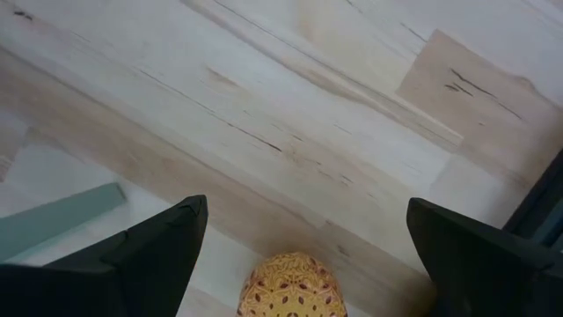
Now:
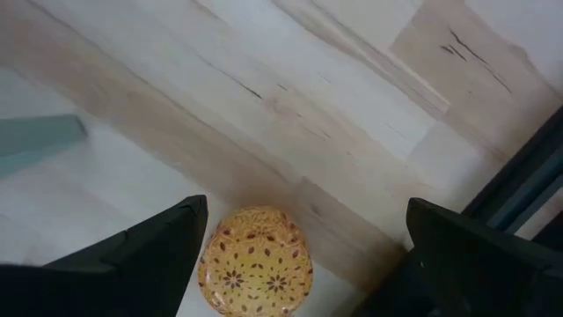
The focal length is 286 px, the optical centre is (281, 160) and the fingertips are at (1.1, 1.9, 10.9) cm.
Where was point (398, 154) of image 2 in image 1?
[418, 190]
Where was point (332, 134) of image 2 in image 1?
[351, 177]
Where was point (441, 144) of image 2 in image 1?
[460, 177]
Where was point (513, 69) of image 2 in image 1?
[520, 98]
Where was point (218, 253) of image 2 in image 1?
[254, 304]
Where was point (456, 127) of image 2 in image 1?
[472, 158]
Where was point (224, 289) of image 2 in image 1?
out of view
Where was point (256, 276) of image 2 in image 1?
out of view
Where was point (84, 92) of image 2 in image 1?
[123, 162]
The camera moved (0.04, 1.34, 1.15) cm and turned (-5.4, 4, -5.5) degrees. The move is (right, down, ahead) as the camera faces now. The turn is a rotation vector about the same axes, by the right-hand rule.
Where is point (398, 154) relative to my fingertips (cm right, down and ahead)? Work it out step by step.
In image 1: (418, 190)
Lens distortion: small
Corrected for the turn = (418, 190) rotated by (5.4, -4, 5.5) degrees = (391, 174)
Parallax in y = 174 - 154 = 20 px
Pixels from centre = 174 - 160 = 14 px
Depth = (focal length * move down - pixels from centre * move ahead) / parallax = (286 * 1.34 - 14 * 1.15) / 20 = (383.24 - 16.1) / 20 = 367.14 / 20 = 18.4 cm
Right of the camera = (x - centre x) * depth / focal length = (398 - 281) * 18.4 / 286 = 7.5 cm
Down from the camera = (y - centre y) * depth / focal length = (154 - 160) * 18.4 / 286 = -0.4 cm
From the fingertips = (right, down, depth) - fingertips = (7.5, -0.4, 18.4) - (1.1, 1.9, 10.9) = (6.4, -2.3, 7.5) cm
Would closing now pinch that exact spot? no
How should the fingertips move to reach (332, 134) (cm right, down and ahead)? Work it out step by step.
In image 1: (351, 177)
Lens distortion: small
Corrected for the turn = (351, 177) rotated by (5.4, -4, 5.5) degrees = (329, 156)
Parallax in y = 156 - 134 = 22 px
Pixels from centre = 156 - 160 = -4 px
Depth = (focal length * move down - pixels from centre * move ahead) / parallax = (286 * 1.34 - (-4) * 1.15) / 22 = (383.24 - (-4.6)) / 22 = 387.84 / 22 = 17.6 cm
Right of the camera = (x - centre x) * depth / focal length = (332 - 281) * 17.6 / 286 = 3.1 cm
Down from the camera = (y - centre y) * depth / focal length = (134 - 160) * 17.6 / 286 = -1.6 cm
From the fingertips = (right, down, depth) - fingertips = (3.1, -1.6, 17.6) - (1.1, 1.9, 10.9) = (2.0, -3.5, 6.7) cm
Would closing now pinch that exact spot? no
